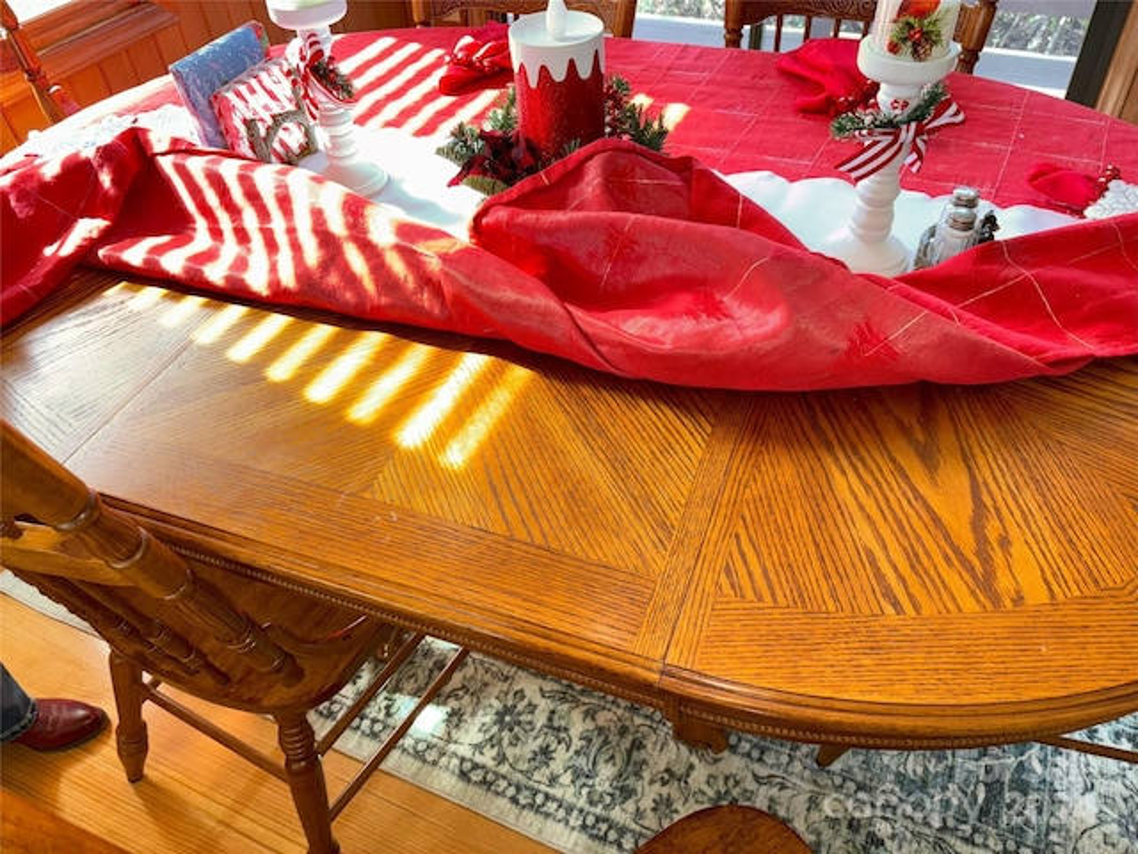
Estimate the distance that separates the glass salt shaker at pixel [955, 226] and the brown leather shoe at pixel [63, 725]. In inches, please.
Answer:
It comes to 62.1 inches.
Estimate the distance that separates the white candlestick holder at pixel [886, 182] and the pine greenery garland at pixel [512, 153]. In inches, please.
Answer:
It comes to 18.9 inches.
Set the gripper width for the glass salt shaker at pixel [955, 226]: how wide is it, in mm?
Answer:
Around 44 millimetres, I'd say.
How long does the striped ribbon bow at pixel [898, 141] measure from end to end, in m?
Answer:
Somewhere around 0.155 metres.
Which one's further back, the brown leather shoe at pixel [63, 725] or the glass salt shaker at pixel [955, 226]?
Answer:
I think the brown leather shoe.
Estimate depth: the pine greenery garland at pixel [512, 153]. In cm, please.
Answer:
Approximately 149.6 centimetres.
